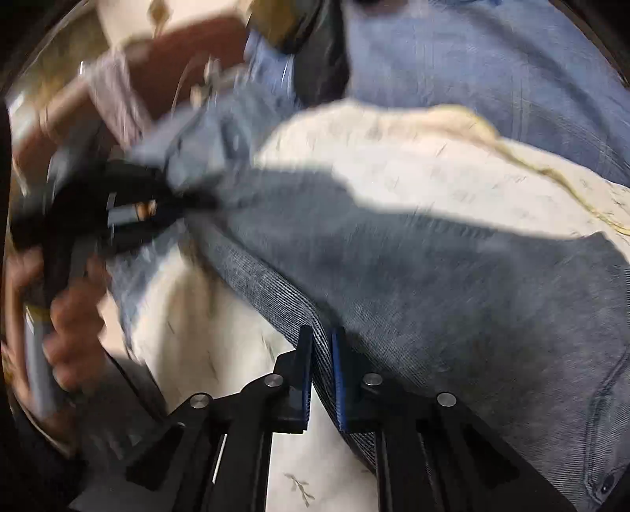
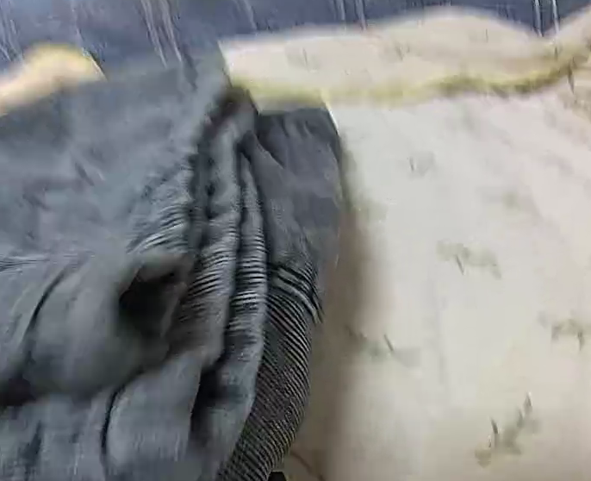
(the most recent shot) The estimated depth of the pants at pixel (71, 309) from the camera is 0.095 meters.
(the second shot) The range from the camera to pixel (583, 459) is 0.136 meters.
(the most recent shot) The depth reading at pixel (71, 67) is 0.401 meters.
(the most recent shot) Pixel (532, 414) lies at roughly 0.150 meters from the camera.
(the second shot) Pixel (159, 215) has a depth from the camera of 0.132 meters.
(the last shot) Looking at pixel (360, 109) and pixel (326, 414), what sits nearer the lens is pixel (326, 414).
